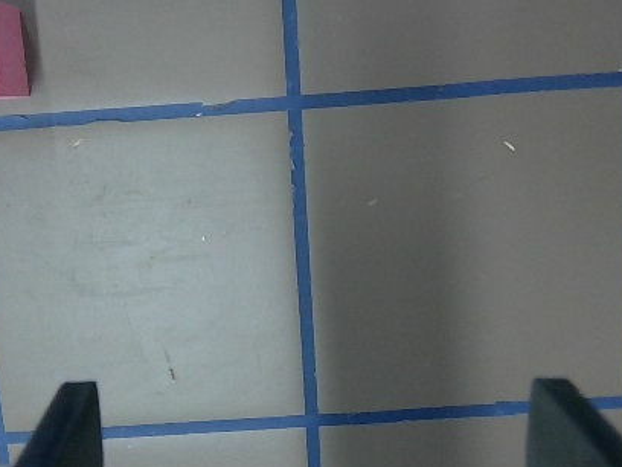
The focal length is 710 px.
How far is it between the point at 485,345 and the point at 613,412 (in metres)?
0.112

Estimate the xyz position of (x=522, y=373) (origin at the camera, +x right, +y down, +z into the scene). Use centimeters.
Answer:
(15.6, 10.3, 54.3)

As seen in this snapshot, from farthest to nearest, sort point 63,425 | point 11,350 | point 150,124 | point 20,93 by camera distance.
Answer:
point 11,350
point 150,124
point 20,93
point 63,425

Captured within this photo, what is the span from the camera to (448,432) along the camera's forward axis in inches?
21.72

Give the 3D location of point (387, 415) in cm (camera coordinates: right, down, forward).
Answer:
(5.8, 13.7, 54.7)

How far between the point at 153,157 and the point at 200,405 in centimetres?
19.0

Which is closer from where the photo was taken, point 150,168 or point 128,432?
point 150,168

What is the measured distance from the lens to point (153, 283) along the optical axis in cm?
51.5

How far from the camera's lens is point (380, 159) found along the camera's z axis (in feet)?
1.651

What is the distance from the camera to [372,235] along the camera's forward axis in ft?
1.690

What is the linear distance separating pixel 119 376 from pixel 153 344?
0.037 metres

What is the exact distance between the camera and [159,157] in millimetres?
496

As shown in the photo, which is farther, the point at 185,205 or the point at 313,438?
the point at 313,438

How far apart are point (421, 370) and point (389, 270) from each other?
81 mm

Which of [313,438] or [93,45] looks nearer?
[93,45]

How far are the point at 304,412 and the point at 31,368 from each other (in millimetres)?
208

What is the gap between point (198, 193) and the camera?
0.503 metres

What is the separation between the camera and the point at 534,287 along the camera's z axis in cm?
52.9

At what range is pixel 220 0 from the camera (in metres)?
0.474

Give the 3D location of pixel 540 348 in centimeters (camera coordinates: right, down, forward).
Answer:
(16.8, 8.5, 54.0)

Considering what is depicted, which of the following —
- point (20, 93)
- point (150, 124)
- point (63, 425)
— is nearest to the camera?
point (63, 425)

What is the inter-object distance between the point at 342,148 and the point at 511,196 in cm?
12.4

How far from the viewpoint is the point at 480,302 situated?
0.530 metres
